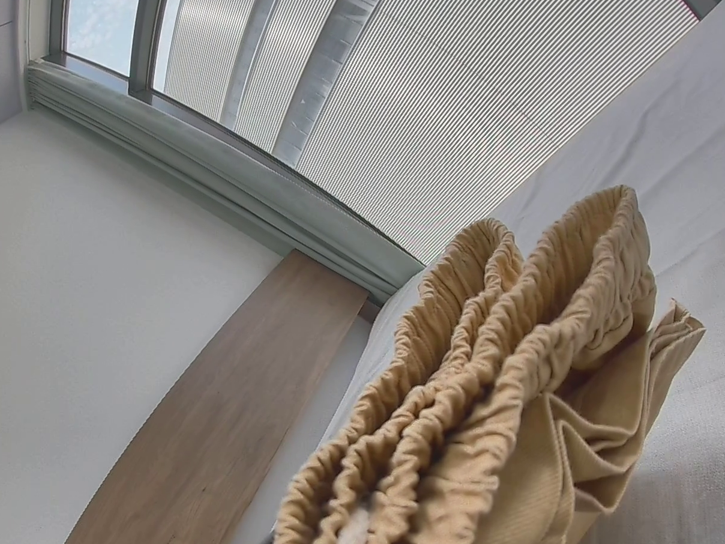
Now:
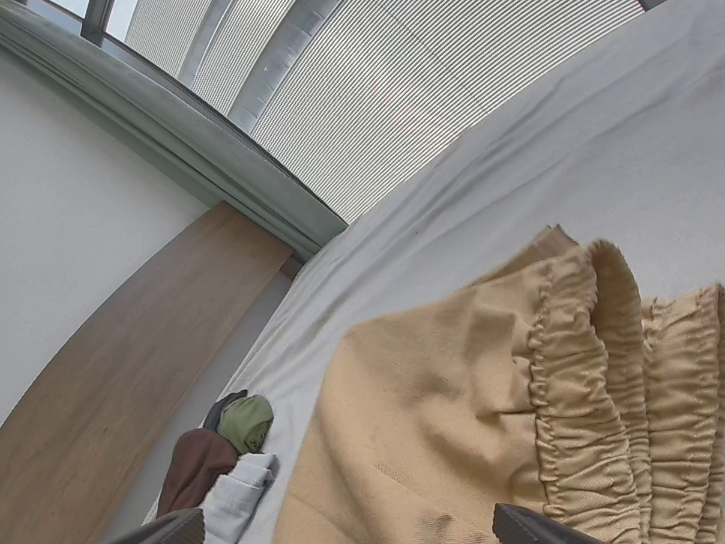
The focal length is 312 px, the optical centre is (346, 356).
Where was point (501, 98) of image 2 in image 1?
[570, 123]
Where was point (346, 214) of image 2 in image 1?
[419, 252]
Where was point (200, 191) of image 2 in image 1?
[271, 241]
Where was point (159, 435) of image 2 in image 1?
[257, 492]
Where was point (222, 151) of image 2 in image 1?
[291, 201]
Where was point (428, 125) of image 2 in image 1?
[498, 158]
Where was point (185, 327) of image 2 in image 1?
[273, 382]
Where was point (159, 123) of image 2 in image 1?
[224, 178]
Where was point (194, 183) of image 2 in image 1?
[264, 234]
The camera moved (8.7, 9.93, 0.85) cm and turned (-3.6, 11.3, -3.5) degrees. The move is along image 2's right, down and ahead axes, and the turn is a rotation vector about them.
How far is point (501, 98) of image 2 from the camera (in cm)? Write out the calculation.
Match in image 1: (570, 123)
Lens distortion: too large to triangulate
Depth by eye ≈ 72.6 cm
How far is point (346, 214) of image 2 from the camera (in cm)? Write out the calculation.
Match in image 1: (419, 252)
Lens distortion: too large to triangulate
Depth by eye ≈ 121.9 cm
